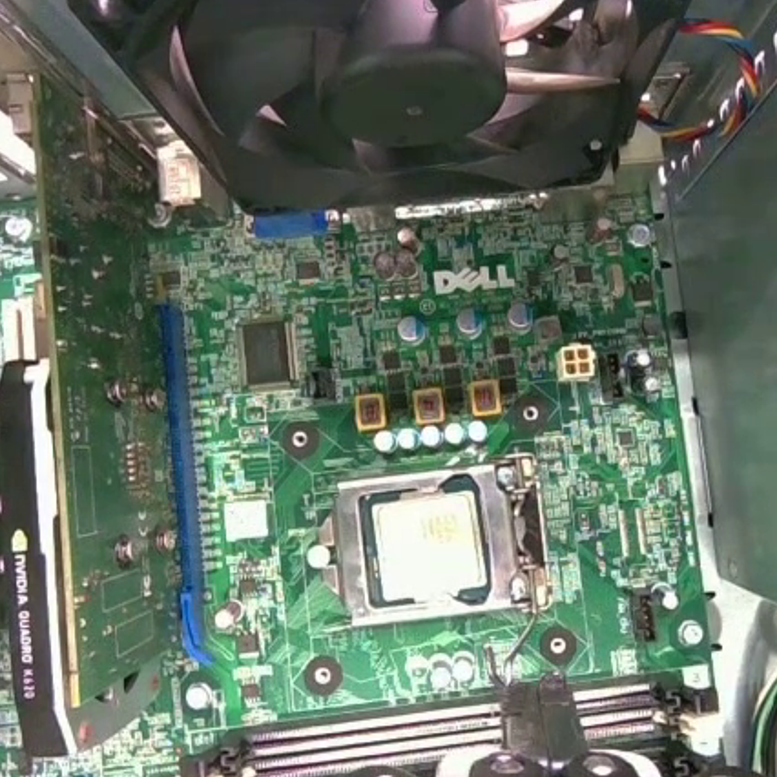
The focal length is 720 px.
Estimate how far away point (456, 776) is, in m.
0.099
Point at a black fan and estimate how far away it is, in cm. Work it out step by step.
Pixel: (340, 82)
Opposite edges: (139, 85), (646, 85)
Size in pixels = 646 - 139 = 507 px
Real size ≈ 9.5 cm
Depth = focal length × real size / size in pixels = 720 × 9.5 / 507 = 13.5 cm
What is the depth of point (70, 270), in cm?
17.1
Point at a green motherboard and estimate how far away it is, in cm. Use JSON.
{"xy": [442, 502], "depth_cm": 22.8}
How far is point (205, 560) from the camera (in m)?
0.228
